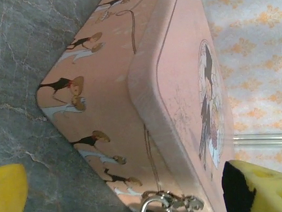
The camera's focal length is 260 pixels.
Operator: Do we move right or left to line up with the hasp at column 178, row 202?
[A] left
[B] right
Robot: [B]
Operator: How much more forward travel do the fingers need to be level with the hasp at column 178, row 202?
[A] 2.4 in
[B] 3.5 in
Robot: [A]
